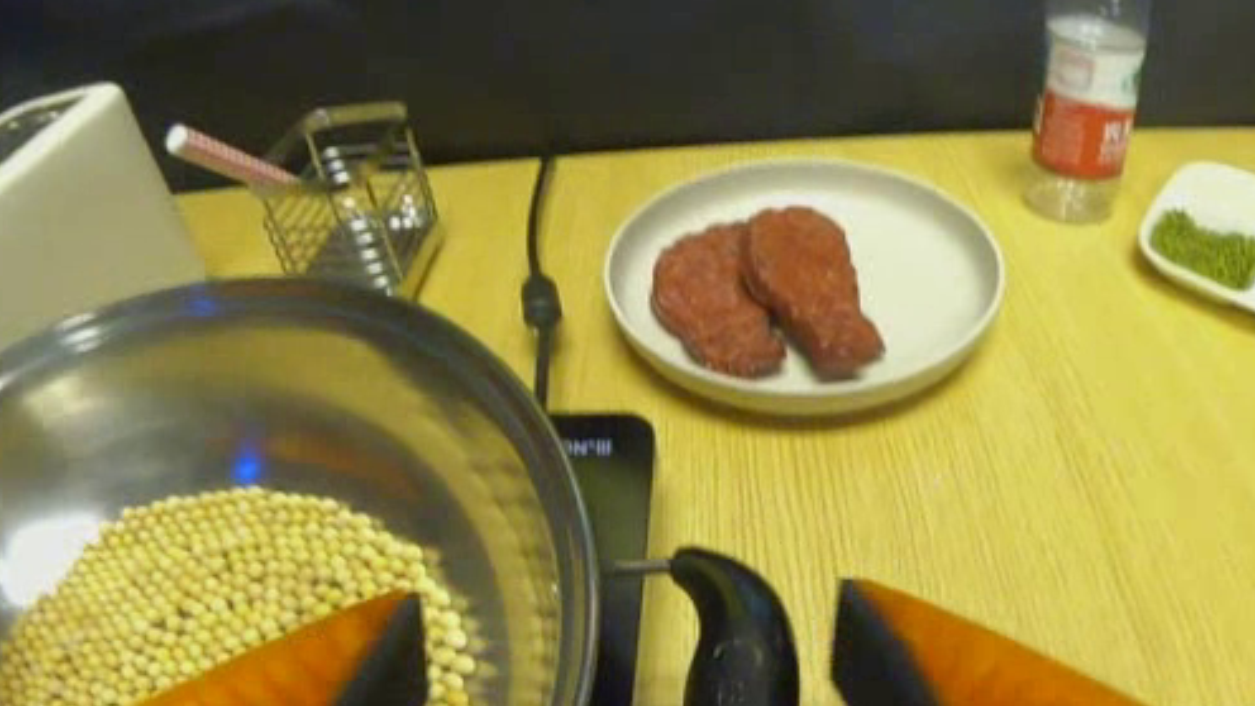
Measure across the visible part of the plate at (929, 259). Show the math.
Actual span ~ 20.3 cm
Edges: (605, 287), (1000, 287)
Span in pixels = 1000 - 605 = 395 px
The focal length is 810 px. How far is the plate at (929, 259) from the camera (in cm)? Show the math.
Distance = focal length * actual span / span in pixels = 810 * 20.3 / 395 = 41.6 cm
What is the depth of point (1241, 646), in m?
0.199
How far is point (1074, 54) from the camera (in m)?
0.388
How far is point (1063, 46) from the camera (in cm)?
39.2
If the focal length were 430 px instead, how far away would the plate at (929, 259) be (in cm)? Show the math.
Distance = focal length * actual span / span in pixels = 430 * 20.3 / 395 = 22.1 cm
